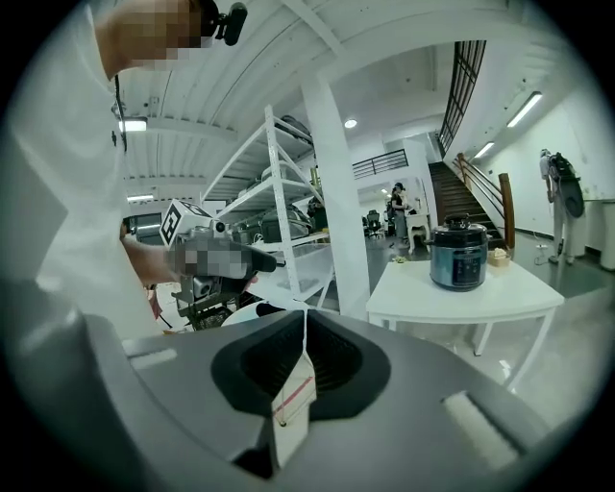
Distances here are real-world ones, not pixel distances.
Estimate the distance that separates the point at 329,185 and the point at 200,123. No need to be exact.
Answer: 2.19 meters.
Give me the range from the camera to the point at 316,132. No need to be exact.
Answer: 1.10 meters.
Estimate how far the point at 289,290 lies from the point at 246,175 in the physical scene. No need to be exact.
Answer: 1.41 meters.
